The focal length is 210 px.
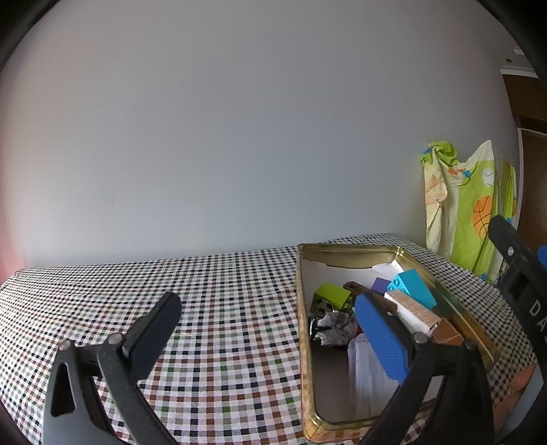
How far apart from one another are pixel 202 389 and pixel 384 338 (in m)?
0.17

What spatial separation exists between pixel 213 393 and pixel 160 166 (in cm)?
38.5

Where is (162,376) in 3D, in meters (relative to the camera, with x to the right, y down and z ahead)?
(-0.103, 0.141, 0.150)

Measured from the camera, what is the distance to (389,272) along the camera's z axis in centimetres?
32.2

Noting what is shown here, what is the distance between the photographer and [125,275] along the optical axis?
32.6 centimetres

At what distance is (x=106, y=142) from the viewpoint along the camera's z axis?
310 millimetres

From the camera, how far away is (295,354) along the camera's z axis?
19.0cm

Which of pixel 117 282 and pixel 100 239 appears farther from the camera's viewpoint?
pixel 100 239

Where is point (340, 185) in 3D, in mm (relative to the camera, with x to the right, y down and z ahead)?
(170, -111, 467)

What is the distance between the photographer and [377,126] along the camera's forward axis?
444 millimetres

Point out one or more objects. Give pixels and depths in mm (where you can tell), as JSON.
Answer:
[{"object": "cyan box", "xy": [415, 288], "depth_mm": 208}, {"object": "green brick", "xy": [333, 294], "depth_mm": 230}, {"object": "gold tin tray", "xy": [455, 308]}, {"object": "checkered table", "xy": [222, 301], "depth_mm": 278}]

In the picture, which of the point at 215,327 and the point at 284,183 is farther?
the point at 284,183

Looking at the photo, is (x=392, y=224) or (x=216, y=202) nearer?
(x=216, y=202)

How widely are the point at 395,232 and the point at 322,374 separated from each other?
53.7 centimetres

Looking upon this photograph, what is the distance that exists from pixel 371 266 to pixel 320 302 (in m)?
0.17

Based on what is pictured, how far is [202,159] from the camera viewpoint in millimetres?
377

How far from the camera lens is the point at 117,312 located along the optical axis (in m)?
0.23

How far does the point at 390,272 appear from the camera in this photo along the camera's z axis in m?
0.32
